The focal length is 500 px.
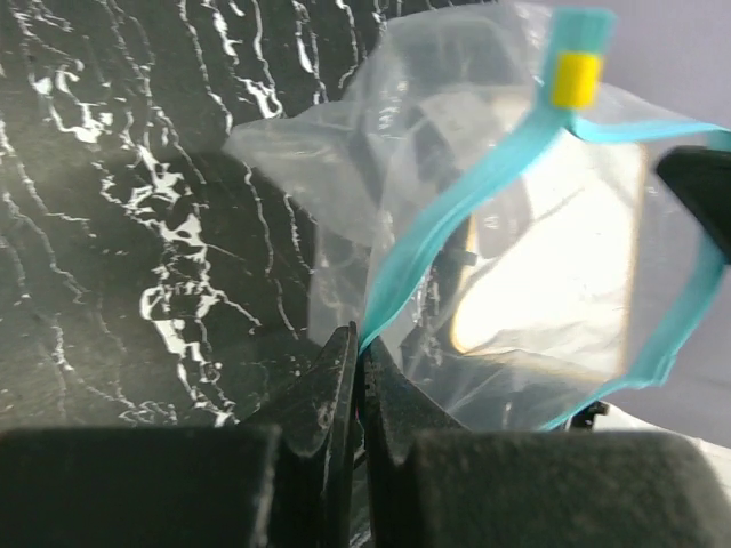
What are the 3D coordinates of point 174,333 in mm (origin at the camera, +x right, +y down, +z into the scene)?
(-126, 40, 325)

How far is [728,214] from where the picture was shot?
0.672ft

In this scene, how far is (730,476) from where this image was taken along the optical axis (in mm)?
410

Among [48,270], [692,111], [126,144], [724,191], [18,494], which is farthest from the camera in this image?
[692,111]

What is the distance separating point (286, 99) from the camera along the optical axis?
38.5cm

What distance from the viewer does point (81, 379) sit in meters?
0.284

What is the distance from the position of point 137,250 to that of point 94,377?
0.261ft

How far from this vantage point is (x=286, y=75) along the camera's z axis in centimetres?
38.4

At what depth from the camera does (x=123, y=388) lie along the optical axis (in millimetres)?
302

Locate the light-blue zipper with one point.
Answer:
[427,246]

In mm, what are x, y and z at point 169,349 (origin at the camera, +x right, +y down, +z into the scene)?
(-128, 50, 322)

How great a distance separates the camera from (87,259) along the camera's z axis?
0.935 feet

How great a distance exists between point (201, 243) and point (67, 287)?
0.284ft

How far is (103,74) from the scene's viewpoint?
11.34 inches

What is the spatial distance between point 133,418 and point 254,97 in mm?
236

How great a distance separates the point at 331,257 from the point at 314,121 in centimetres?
11.4

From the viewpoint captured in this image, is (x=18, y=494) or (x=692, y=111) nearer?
(x=18, y=494)

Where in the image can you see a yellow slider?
[577,78]

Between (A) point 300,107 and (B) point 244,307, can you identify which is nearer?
(B) point 244,307
